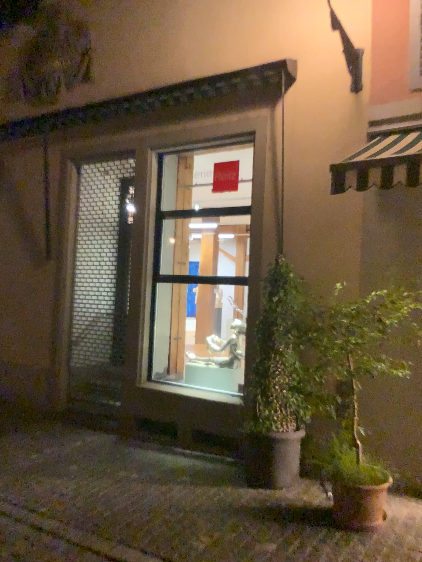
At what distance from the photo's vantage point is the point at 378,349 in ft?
12.3

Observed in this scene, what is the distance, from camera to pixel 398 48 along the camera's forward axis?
4383mm

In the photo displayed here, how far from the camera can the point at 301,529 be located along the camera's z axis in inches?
141

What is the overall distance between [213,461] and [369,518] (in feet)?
6.01

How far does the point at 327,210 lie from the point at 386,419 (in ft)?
6.90

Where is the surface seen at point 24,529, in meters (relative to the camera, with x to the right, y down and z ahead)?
(-1.41, 1.94, 3.60)

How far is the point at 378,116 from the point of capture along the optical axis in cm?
469

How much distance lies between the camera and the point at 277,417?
175 inches

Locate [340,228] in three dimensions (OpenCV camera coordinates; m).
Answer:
(1.31, -0.47, 4.74)

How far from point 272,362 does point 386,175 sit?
2.08m

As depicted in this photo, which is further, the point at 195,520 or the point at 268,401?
the point at 268,401

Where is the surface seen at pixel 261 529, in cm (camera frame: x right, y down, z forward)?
(39, 193, 359)

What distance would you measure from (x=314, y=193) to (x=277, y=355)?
1.77 metres

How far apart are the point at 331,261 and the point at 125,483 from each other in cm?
295

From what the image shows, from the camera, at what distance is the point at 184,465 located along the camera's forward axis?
4844 millimetres

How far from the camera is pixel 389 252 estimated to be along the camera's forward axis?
450 cm

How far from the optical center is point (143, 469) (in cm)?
477

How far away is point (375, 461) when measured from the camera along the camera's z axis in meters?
4.44

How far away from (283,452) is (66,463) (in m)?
2.32
